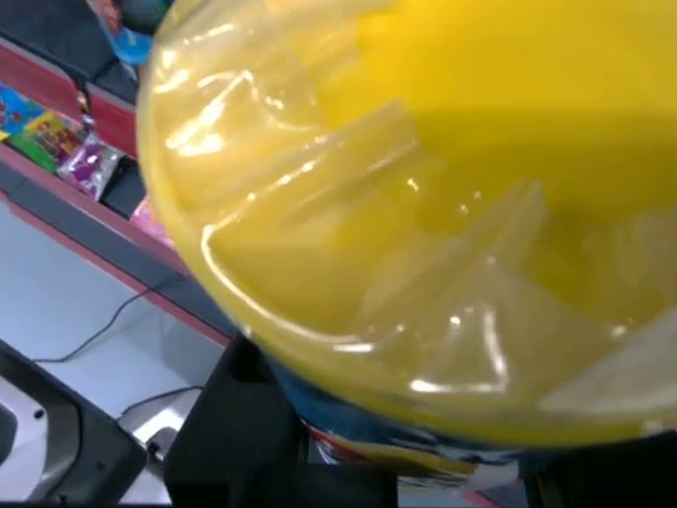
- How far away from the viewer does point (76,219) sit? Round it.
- 128 cm
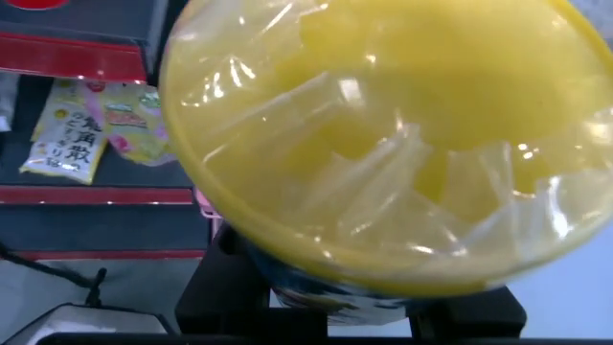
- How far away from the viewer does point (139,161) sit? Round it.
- 69 cm
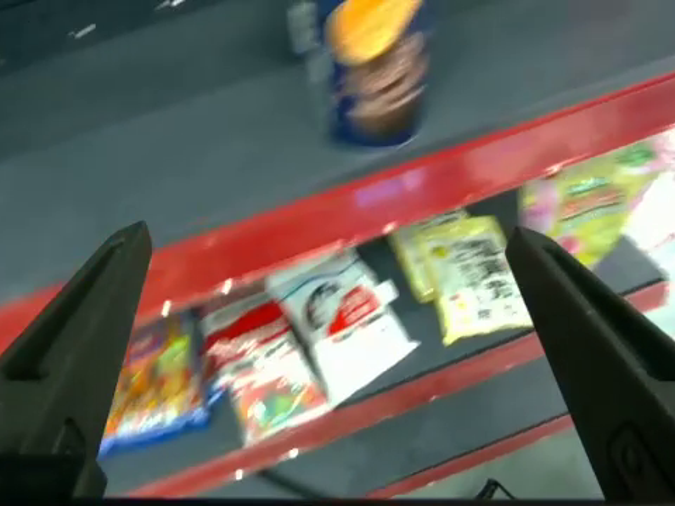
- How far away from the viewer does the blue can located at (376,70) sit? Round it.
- 25 cm
